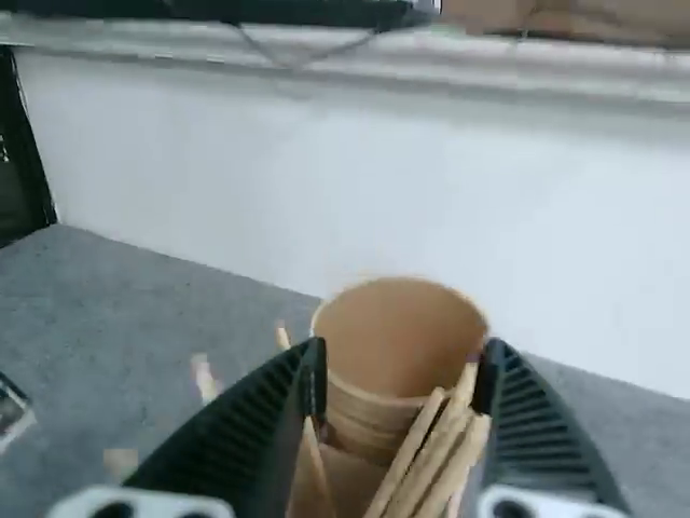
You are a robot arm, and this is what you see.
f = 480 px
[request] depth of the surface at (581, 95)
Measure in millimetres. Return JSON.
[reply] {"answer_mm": 333}
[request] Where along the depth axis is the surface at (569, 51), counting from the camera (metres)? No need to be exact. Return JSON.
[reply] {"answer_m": 0.31}
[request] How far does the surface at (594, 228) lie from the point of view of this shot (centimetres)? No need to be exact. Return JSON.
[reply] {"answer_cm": 38}
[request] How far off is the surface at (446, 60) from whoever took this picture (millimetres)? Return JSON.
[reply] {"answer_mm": 345}
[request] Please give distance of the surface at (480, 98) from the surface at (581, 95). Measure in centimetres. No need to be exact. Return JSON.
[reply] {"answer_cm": 7}
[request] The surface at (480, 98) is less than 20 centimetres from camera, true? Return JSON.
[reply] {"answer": false}
